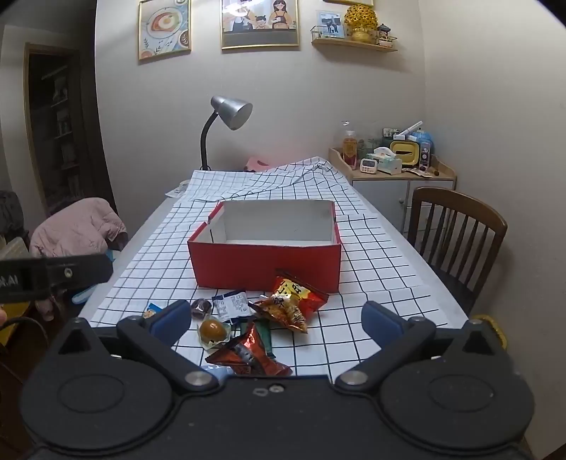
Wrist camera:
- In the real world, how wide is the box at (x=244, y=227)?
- roughly 27.7 cm
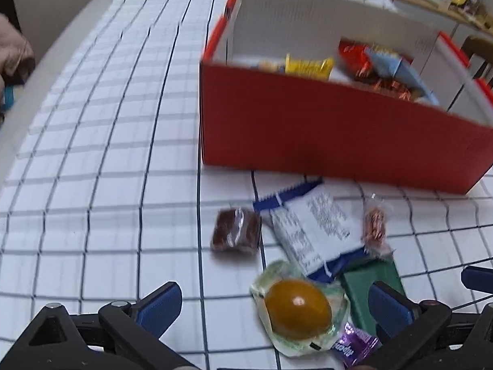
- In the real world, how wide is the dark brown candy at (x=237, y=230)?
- roughly 3.4 cm
